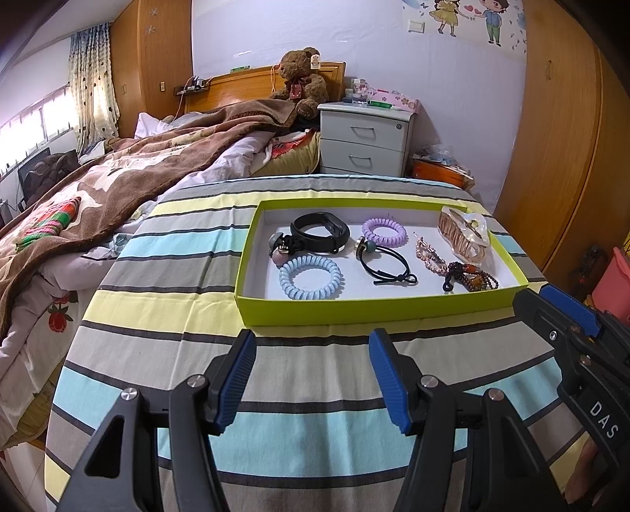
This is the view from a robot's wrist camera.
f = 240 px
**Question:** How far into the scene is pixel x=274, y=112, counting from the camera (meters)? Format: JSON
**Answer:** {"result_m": 0.982}

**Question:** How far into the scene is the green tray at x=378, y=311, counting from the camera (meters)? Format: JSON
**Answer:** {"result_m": 0.174}

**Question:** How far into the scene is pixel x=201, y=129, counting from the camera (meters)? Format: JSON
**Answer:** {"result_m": 0.943}

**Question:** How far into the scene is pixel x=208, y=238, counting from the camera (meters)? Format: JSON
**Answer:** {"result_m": 0.273}

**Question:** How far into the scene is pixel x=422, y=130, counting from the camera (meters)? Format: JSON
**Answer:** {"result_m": 1.123}

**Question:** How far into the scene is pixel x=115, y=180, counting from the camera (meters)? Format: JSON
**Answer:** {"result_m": 0.577}

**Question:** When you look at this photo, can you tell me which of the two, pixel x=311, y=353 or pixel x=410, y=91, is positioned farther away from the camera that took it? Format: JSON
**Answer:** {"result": "pixel x=410, y=91"}

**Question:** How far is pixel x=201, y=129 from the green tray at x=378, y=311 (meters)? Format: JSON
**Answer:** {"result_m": 1.202}

